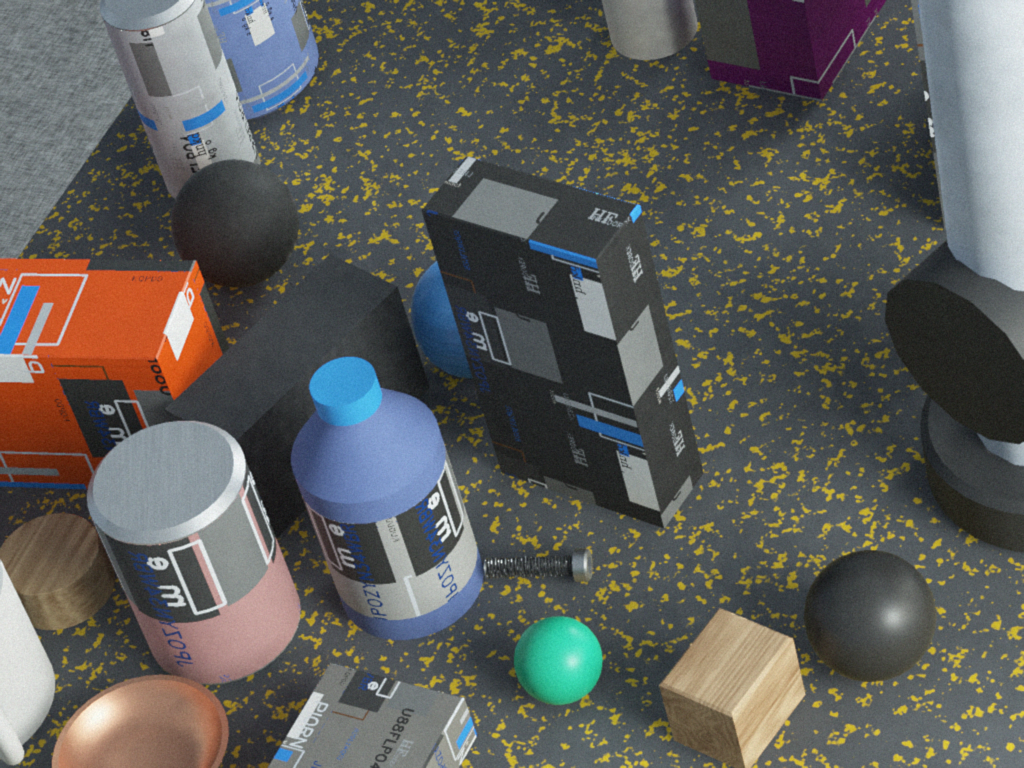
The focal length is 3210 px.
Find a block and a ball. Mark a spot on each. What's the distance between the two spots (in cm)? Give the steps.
Block: at (732, 689), depth ≈ 138.5 cm
Ball: at (870, 615), depth ≈ 138.6 cm
Difference in the image plane ≈ 6.8 cm
Depth difference = 138.6 − 138.5 = 0.1 cm
Straight-line distance = √(difference in the image plane² + depth difference²) = √(6.8² + 0.1²) = 6.8 cm
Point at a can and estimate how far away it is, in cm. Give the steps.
Pixel: (194, 551)
Edge pixels: (145, 429), (241, 677)
Size in pixels = √((241 − 145)² + (677 − 429)²) = 266 px
Physical size ≈ 12.6 cm
Depth = focal length × physical size / size in pixels = 3210 × 12.6 / 266 = 152.1 cm
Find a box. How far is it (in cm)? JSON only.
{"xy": [566, 338], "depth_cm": 144.2}
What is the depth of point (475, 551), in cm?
150.2
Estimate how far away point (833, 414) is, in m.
1.542
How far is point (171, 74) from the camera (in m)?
1.666
